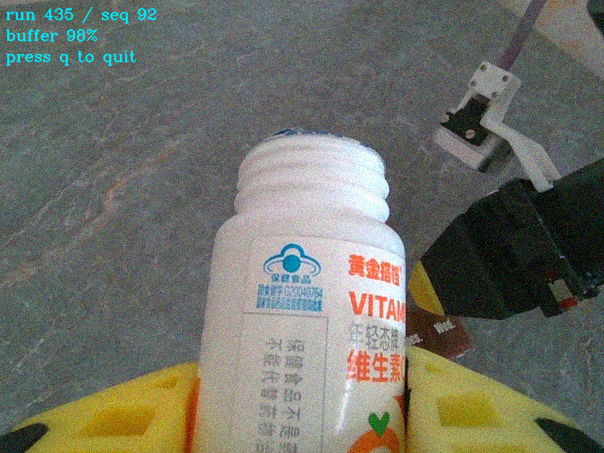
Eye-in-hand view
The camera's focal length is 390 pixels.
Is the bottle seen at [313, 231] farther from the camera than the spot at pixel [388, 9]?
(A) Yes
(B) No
(B) No

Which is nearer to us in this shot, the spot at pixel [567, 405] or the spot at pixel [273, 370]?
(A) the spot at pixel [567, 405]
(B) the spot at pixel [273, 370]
(B) the spot at pixel [273, 370]

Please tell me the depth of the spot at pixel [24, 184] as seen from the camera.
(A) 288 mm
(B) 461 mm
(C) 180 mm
(A) 288 mm

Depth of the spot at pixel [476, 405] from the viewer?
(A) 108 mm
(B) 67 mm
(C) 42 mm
(B) 67 mm

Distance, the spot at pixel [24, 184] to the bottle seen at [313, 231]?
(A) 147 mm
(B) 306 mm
(B) 306 mm

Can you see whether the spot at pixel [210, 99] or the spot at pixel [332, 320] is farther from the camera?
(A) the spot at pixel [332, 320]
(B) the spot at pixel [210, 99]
(B) the spot at pixel [210, 99]

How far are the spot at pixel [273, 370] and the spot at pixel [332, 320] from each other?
13 mm

